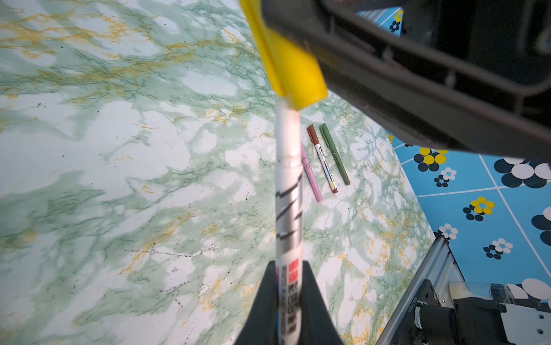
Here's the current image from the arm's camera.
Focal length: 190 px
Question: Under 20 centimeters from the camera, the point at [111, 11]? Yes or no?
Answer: No

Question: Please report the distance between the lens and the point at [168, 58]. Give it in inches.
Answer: 11 inches

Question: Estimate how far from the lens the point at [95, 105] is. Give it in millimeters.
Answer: 210 millimeters

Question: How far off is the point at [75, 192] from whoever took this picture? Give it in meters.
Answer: 0.18 meters

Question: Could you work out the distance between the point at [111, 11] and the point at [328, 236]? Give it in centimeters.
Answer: 44 centimeters

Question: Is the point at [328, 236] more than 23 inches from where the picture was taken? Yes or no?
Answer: No

